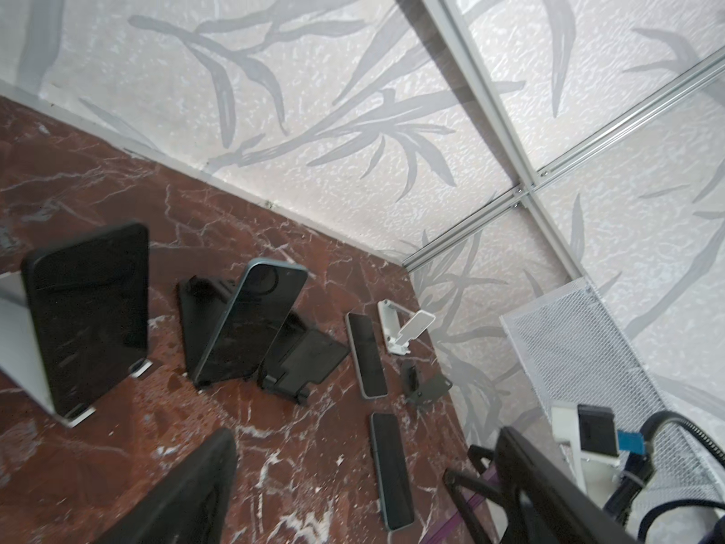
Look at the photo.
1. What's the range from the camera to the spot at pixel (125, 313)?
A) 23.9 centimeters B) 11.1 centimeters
A)
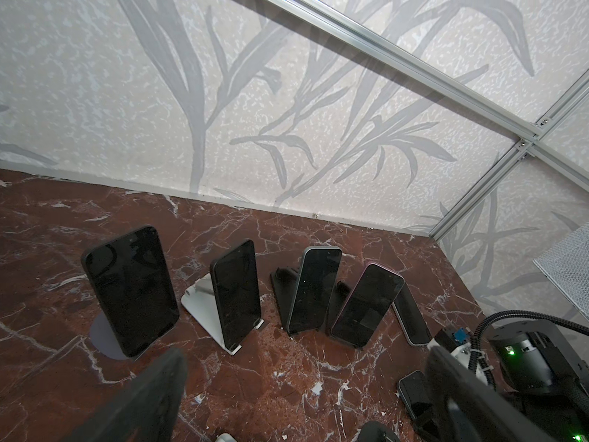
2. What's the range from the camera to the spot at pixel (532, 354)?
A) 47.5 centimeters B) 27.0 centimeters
B)
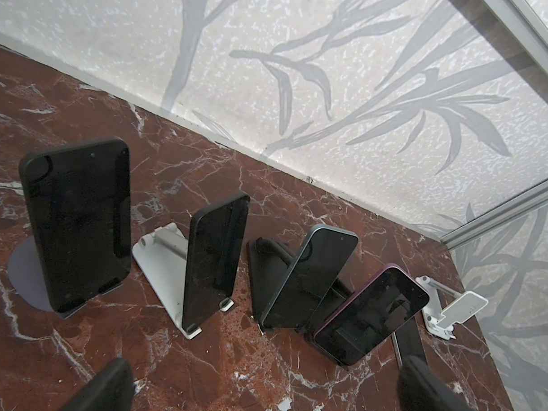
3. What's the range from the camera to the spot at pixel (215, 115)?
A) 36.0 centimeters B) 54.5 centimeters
B)
